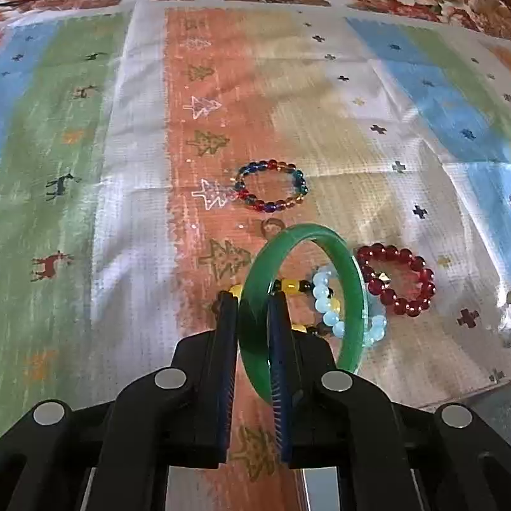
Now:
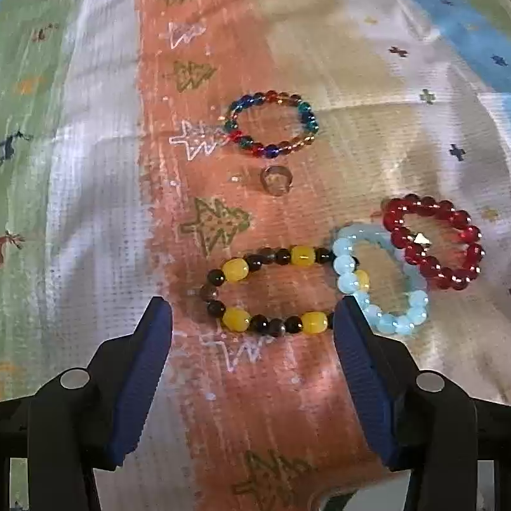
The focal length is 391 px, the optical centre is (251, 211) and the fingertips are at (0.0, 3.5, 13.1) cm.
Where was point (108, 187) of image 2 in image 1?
[143, 226]
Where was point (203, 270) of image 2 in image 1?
[214, 291]
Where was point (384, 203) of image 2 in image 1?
[355, 249]
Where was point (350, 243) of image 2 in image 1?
[326, 276]
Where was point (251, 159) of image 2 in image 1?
[254, 212]
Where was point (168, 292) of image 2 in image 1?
[188, 305]
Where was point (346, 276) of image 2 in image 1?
[321, 300]
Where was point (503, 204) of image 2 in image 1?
[456, 253]
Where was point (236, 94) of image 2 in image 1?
[244, 161]
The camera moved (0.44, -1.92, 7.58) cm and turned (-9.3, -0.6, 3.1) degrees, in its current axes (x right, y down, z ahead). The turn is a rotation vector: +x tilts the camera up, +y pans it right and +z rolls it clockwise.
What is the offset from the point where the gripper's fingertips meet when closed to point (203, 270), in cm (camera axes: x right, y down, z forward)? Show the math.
Same point in image 1: (214, 291)
Lens distortion: small
Corrected for the turn = (214, 291) rotated by (9.3, 0.6, -3.1) degrees = (221, 228)
Disparity in y = 228 - 270 = -42 px
Pixels from centre = 228 - 211 = 17 px
Depth = (focal length * move down - pixels from centre * move ahead) / disparity = (391 * (-1.92) - 17 * 7.58) / (-42) = (-750.72 - 128.86) / (-42) = -879.58 / (-42) = 20.9 cm
Right of the camera = (x - centre x) * depth / focal length = (203 - 251) * 20.9 / 391 = -2.6 cm
Down from the camera = (y - centre y) * depth / focal length = (270 - 211) * 20.9 / 391 = 3.2 cm
From the fingertips = (right, down, depth) - fingertips = (-2.6, 3.2, 20.9) - (0.0, 3.5, 13.1) = (-2.6, -0.3, 7.8) cm
Between the fingers? no
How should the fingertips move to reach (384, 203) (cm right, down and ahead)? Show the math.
Same point in image 1: (355, 249)
Lens distortion: small
Corrected for the turn = (355, 249) rotated by (9.3, 0.6, -3.1) degrees = (359, 180)
Disparity in x = 359 - 384 = -25 px
Pixels from centre = 359 - 251 = 108 px
Depth = (focal length * move right - pixels from centre * move ahead) / disparity = (391 * 0.44 - 108 * 7.58) / (-25) = (172.04 - 818.64) / (-25) = -646.6 / (-25) = 25.9 cm
Right of the camera ~ 9.2 cm
Down from the camera ~ -0.6 cm
From the fingertips = (right, down, depth) - fingertips = (9.2, -0.6, 25.9) - (0.0, 3.5, 13.1) = (9.2, -4.1, 12.8) cm
Between the fingers? no
